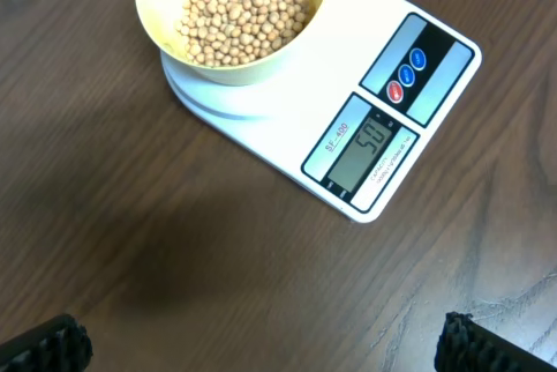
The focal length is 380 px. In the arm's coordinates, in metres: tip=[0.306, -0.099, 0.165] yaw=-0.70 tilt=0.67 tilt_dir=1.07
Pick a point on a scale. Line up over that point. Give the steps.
Scale: at (338, 120)
Going straight down, the gripper lands at: (301, 306)
Gap right in the picture ≈ 0.028 m
Gap up in the picture ≈ 0.125 m
Picture right, in the arm's axes = (cos(yaw), sin(yaw)) = (cos(-0.70), sin(-0.70)) = (0.765, -0.644)
Picture up, in the arm's axes = (-sin(yaw), cos(yaw)) = (0.644, 0.765)
Move = gap right × picture right + gap up × picture up = 0.028 × (0.765, -0.644) + 0.125 × (0.644, 0.765) = (0.102, 0.078) m
Goal = tip + move = (0.306, -0.099) + (0.102, 0.078) = (0.408, -0.021) m
Distance to move = √(0.102² + 0.078²) = 0.128 m
Lined up before the move (within 0.02 m)? 0.128 ≥ 0.02, so no
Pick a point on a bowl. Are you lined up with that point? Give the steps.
Bowl: at (225, 76)
Going straight down, the gripper lands at: (301, 306)
Gap right in the picture ≈ -0.042 m
Gap up in the picture ≈ 0.140 m
Picture right, in the arm's axes = (cos(yaw), sin(yaw)) = (cos(-0.70), sin(-0.70)) = (0.765, -0.644)
Picture up, in the arm's axes = (-sin(yaw), cos(yaw)) = (0.644, 0.765)
Move = gap right × picture right + gap up × picture up = -0.042 × (0.765, -0.644) + 0.140 × (0.644, 0.765) = (0.058, 0.134) m
Goal = tip + move = (0.306, -0.099) + (0.058, 0.134) = (0.364, 0.035) m
Distance to move = √(0.058² + 0.134²) = 0.146 m
Lined up (within 0.02 m)? 0.146 ≥ 0.02, so no
